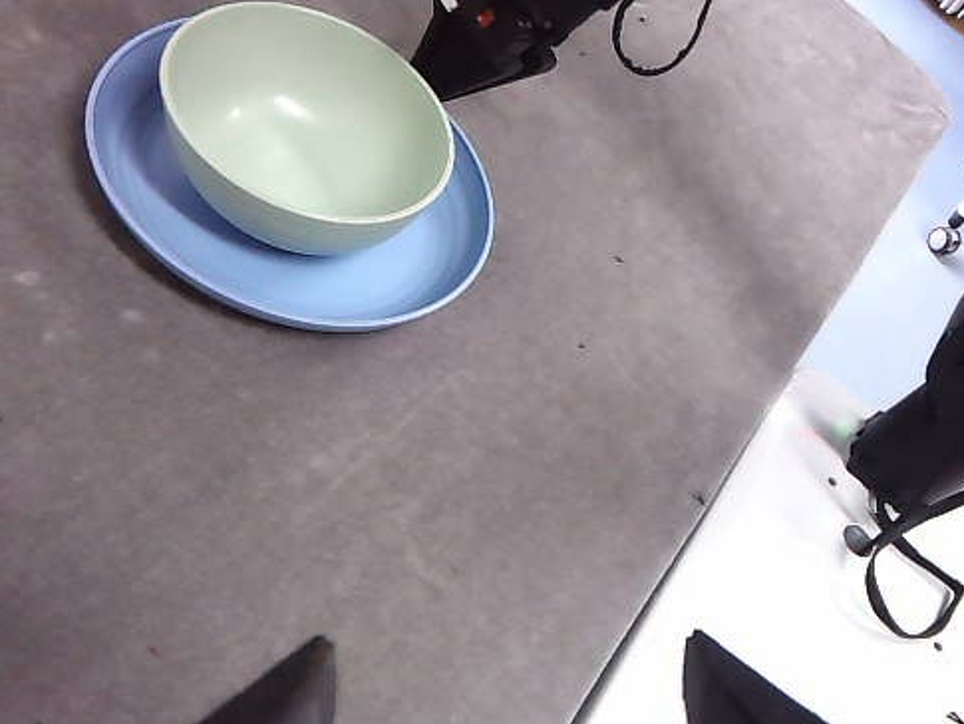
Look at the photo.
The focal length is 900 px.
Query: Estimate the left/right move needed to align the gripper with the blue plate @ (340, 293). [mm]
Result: 86 millimeters to the left
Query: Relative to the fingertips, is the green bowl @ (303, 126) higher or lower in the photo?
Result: higher
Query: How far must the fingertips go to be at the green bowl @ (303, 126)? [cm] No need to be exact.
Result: about 43 centimeters
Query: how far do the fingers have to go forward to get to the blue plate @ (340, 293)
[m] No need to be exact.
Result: about 0.34 meters
